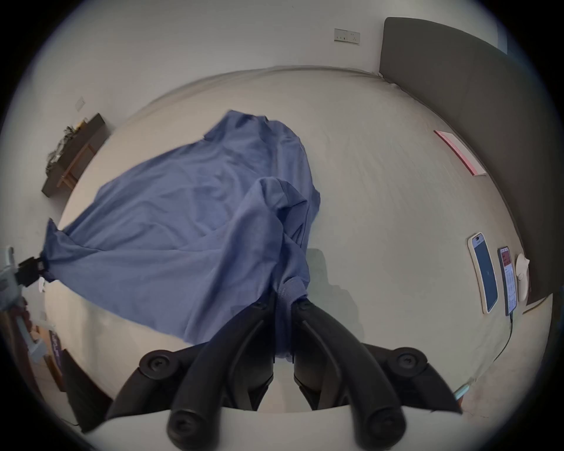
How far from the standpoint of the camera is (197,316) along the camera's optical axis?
0.159 m

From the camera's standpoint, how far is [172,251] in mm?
202

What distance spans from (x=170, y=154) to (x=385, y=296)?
490 mm

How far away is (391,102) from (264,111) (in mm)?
496

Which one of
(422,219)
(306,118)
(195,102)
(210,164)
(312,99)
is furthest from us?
(195,102)

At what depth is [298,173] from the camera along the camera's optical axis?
238mm

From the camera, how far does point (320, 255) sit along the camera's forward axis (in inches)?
7.73

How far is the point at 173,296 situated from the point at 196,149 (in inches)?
11.45

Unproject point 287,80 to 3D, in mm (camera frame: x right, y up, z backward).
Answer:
(26, 621, -538)

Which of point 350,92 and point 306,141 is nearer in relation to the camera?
point 306,141

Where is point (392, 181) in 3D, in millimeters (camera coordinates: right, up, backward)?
(192, 77, -242)

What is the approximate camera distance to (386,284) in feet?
0.560

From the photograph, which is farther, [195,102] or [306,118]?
[195,102]

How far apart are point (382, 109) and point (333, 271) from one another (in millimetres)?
535

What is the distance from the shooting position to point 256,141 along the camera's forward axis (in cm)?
26.9

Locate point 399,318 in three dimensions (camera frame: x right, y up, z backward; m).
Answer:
(0.143, -0.111, -0.149)

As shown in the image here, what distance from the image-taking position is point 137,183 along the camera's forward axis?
28.0 cm

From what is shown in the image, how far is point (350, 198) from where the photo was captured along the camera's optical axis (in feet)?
0.754

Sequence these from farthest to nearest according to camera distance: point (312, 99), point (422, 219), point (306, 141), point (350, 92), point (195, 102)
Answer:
point (195, 102), point (350, 92), point (312, 99), point (306, 141), point (422, 219)

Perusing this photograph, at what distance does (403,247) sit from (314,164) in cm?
19.1

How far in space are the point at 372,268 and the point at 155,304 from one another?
0.292m

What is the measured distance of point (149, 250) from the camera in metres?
0.204
